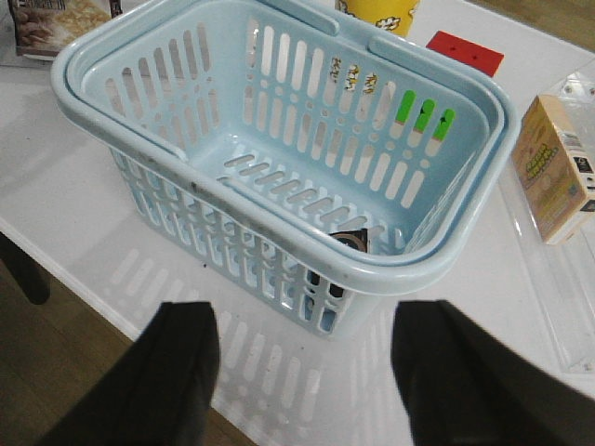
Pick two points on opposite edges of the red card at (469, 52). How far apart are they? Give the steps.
Physical span ≈ 8.5 cm
Endpoints: (434, 36), (498, 66)
Apparent span = √((498 − 434)² + (66 − 36)²) = 71 px
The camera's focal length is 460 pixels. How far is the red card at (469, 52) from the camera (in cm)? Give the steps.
Depth = focal length × physical span ÷ apparent span = 460 × 8.5 ÷ 71 = 55.1 cm
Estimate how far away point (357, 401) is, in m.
0.391
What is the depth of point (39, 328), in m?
1.168
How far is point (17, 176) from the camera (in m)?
0.499
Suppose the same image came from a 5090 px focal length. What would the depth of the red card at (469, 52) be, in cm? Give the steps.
Depth = focal length × physical span ÷ apparent span = 5090 × 8.5 ÷ 71 = 609.4 cm
